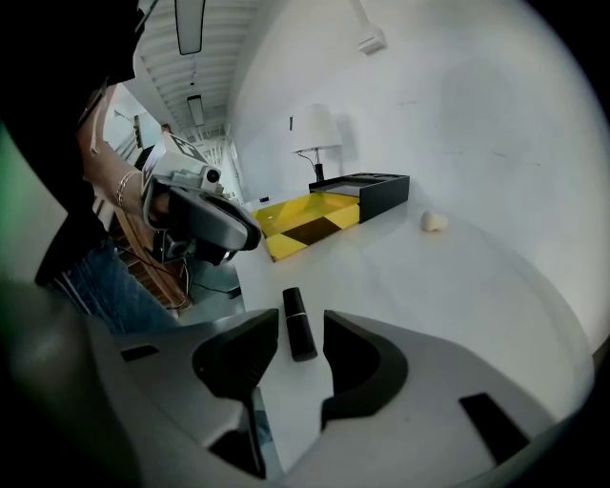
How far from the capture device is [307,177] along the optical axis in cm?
88.7

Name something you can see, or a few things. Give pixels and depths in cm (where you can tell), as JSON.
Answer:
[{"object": "black lipstick", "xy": [297, 325], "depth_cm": 12.4}, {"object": "white table", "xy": [457, 287]}]

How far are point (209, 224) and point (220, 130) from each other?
4.93m

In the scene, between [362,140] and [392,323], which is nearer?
[392,323]

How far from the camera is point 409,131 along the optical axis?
31.3 cm

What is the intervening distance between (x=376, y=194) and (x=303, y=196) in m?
0.21

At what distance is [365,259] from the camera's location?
0.21 m

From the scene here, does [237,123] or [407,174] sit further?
[237,123]

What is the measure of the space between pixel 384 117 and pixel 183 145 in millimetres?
565

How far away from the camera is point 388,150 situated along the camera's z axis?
403 mm

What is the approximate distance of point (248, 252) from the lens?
286mm

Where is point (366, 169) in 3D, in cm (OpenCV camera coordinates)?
(25.5, -29.1, 51.5)

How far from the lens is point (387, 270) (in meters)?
0.18

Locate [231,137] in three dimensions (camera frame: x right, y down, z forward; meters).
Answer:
(-1.649, -2.366, 2.643)

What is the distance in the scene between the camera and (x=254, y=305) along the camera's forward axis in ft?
0.54

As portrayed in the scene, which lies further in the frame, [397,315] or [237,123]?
[237,123]

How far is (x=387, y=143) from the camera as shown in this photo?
1.295 ft

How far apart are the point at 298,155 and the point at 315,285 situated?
3.078 ft
